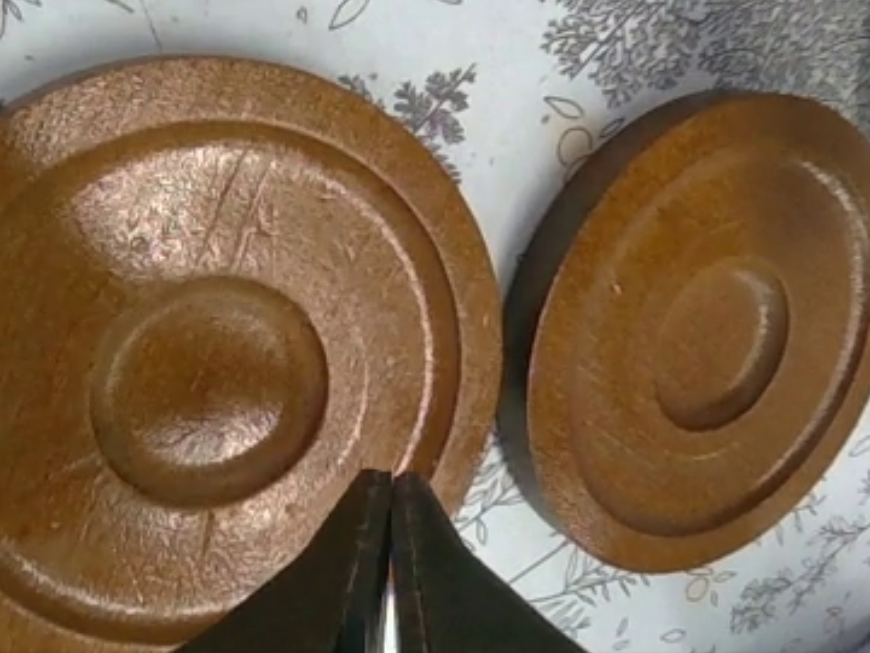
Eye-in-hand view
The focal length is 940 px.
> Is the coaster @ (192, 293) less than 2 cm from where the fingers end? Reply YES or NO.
NO
